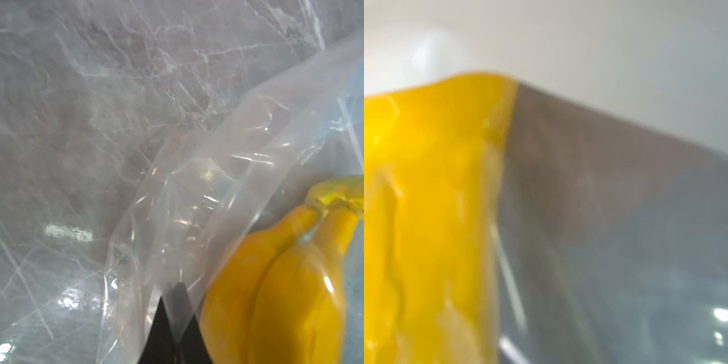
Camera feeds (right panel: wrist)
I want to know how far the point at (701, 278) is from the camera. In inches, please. 5
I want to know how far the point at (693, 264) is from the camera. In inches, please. 5
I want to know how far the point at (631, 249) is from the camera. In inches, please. 5
